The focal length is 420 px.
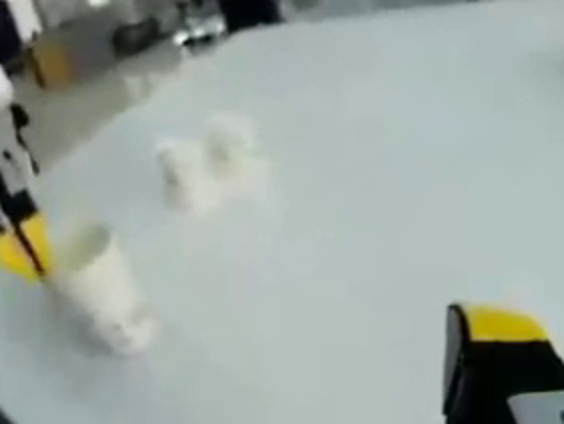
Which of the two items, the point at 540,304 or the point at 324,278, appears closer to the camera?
the point at 540,304

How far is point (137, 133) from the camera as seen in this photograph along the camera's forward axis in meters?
0.781

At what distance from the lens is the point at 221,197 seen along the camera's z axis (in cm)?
52.1

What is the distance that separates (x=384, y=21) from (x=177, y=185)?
0.789 m

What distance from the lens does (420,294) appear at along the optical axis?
332mm

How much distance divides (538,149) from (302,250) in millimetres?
293

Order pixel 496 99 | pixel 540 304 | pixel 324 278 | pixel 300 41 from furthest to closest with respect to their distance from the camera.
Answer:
pixel 300 41 → pixel 496 99 → pixel 324 278 → pixel 540 304

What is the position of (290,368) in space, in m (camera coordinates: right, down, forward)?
(0.009, 0.118, 0.306)

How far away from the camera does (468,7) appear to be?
0.934 metres

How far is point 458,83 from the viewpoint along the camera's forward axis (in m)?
0.612

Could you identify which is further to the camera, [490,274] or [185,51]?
[185,51]

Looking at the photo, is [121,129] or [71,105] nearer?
[121,129]

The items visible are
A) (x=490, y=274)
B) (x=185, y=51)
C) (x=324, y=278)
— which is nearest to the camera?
(x=490, y=274)

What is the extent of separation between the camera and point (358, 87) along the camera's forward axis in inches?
27.49

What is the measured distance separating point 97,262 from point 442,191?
0.334 meters

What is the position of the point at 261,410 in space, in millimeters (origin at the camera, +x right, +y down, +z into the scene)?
(-9, 143, 281)

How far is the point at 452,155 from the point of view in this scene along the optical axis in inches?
18.48

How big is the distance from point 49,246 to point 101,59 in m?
5.404

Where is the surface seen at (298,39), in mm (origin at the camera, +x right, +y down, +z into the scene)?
(51, -452, 1062)

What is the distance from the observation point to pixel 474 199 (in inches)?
15.77

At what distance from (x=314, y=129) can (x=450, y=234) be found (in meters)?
0.298

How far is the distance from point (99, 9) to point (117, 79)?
1.126 metres

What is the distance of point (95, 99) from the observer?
407.3cm
